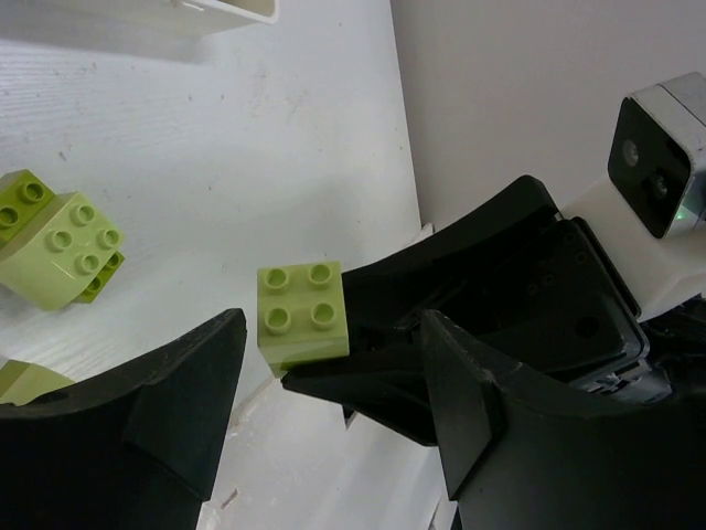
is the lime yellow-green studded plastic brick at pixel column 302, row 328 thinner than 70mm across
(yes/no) Yes
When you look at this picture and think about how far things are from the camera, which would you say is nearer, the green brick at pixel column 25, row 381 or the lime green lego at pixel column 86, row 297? The green brick
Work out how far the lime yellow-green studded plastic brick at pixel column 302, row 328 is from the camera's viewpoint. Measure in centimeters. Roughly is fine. About 15cm
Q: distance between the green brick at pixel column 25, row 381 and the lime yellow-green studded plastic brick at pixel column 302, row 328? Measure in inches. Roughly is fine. About 5in
